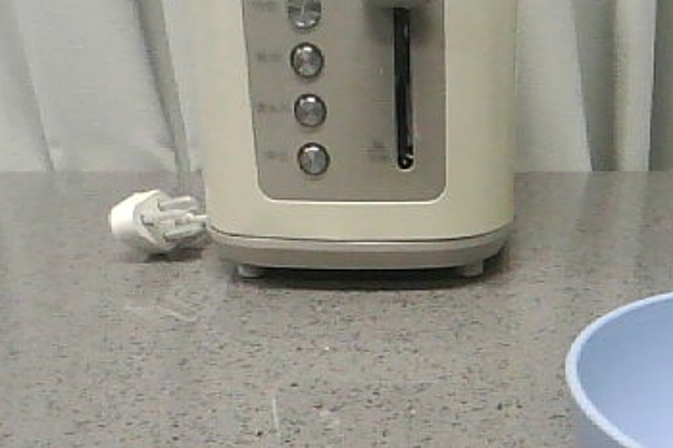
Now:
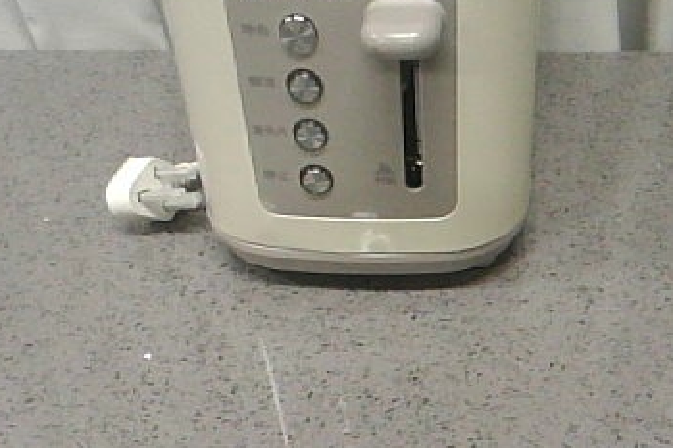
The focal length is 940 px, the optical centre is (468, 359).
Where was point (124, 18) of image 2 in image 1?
[139, 141]
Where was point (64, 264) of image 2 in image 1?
[61, 279]
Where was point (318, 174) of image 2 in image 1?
[315, 152]
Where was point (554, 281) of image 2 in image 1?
[541, 285]
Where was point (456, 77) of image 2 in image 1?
[444, 52]
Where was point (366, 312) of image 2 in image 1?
[356, 302]
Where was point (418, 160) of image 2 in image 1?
[409, 139]
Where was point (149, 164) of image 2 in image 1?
[153, 195]
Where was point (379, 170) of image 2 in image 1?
[373, 146]
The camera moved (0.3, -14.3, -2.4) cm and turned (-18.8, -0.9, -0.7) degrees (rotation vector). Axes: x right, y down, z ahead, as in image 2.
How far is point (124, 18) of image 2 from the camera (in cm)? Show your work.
Match in image 1: (139, 141)
Lens distortion: small
With the camera's turn undone = (139, 141) rotated by (18.8, 0.9, 0.7) degrees = (114, -227)
Disparity in y = -227 - 18 = -245 px
Pixels from centre = -227 - 359 = -586 px
Depth = (focal length * move down - pixels from centre * move ahead) / disparity = (940 * (-14.3) - (-586) * (-2.4)) / (-245) = (-13442 - 1406.4) / (-245) = -14848.4 / (-245) = 60.6 cm
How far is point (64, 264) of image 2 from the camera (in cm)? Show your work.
Match in image 1: (61, 279)
Lens distortion: small
With the camera's turn undone = (61, 279) rotated by (18.8, 0.9, 0.7) degrees = (47, -57)
Disparity in y = -57 - 264 = -321 px
Pixels from centre = -57 - 359 = -416 px
Depth = (focal length * move down - pixels from centre * move ahead) / disparity = (940 * (-14.3) - (-416) * (-2.4)) / (-321) = (-13442 - 998.4) / (-321) = -14440.4 / (-321) = 45.0 cm
